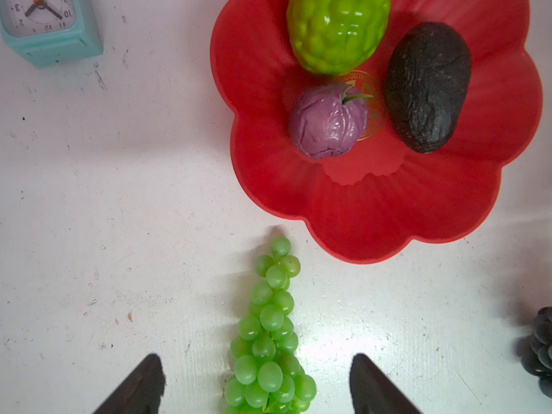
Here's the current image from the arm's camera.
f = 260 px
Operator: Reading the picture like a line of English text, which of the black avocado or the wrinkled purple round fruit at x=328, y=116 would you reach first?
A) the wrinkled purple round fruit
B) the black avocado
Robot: A)
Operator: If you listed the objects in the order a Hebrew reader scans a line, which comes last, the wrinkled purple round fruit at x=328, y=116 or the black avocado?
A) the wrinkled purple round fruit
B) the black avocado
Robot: A)
